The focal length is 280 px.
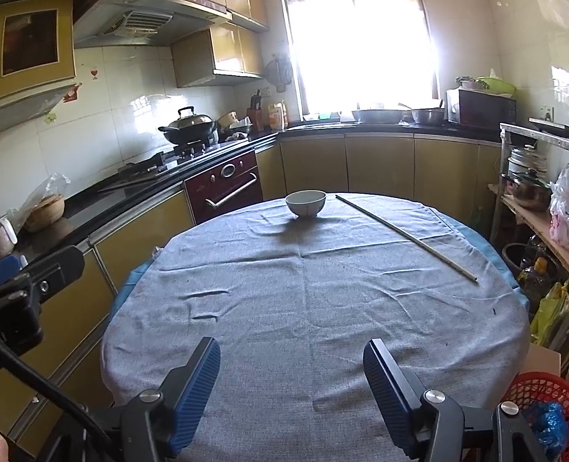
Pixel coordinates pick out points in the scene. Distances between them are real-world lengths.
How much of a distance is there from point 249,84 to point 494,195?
2.065 m

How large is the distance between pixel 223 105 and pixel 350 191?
1.291 m

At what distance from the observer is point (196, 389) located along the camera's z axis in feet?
0.268

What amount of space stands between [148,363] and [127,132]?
1.346 metres

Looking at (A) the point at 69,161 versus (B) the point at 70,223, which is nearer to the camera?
(B) the point at 70,223

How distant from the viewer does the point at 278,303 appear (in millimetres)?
452

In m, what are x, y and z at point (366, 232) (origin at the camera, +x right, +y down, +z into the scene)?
(0.199, 0.000, 0.646)

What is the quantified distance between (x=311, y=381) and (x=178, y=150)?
4.450 ft

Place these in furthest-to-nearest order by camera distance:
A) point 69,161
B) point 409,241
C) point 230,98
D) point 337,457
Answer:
point 230,98 > point 69,161 > point 409,241 > point 337,457

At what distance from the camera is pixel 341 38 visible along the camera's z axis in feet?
5.982

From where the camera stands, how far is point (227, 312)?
1.473 feet

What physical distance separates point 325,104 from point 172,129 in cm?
144.6

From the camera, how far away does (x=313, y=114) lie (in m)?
2.195

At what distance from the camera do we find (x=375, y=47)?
177.7 centimetres

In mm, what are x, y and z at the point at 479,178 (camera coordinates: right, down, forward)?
(1181, -366, 1357)

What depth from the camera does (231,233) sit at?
755mm

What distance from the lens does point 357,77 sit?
1.956m

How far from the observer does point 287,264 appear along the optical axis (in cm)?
56.2

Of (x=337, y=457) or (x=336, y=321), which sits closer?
(x=337, y=457)

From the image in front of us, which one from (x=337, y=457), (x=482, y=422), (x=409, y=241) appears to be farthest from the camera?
(x=409, y=241)

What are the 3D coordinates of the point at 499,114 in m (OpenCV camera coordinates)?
(1.382, -0.832, 1.267)

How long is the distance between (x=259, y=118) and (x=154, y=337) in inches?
80.57
